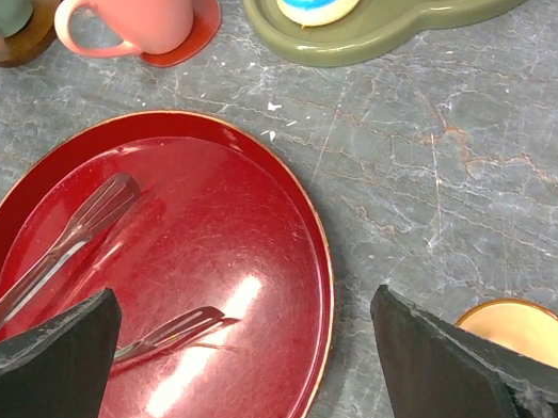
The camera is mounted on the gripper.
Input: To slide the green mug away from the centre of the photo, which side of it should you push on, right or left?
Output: Right.
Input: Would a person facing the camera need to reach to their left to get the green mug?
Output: No.
